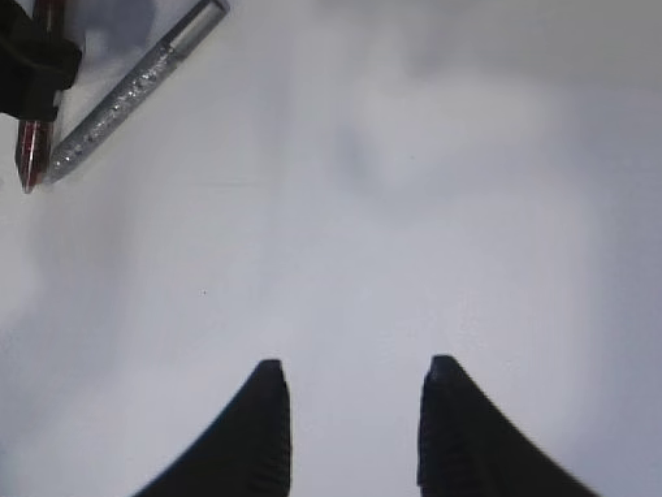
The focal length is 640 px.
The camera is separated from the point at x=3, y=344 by 378mm.
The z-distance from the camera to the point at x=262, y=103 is 315mm.
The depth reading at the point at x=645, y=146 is 276mm.
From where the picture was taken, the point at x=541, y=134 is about 286mm away.
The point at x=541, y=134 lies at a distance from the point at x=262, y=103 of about 134mm.
